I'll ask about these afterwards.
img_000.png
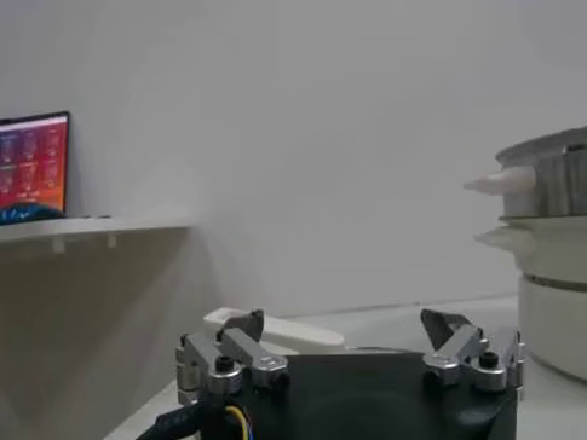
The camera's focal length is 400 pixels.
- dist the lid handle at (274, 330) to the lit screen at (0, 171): 75 centimeters
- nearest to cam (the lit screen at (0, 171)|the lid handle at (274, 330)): The lid handle
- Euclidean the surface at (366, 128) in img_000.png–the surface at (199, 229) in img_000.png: 37 centimeters
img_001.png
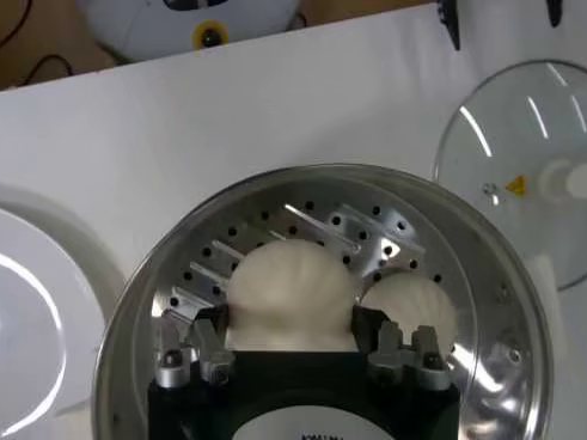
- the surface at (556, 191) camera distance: 49 centimeters
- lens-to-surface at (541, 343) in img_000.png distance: 36 centimeters
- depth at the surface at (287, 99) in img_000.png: 74 centimeters
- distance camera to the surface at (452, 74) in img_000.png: 68 centimeters
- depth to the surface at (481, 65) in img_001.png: 50 centimeters
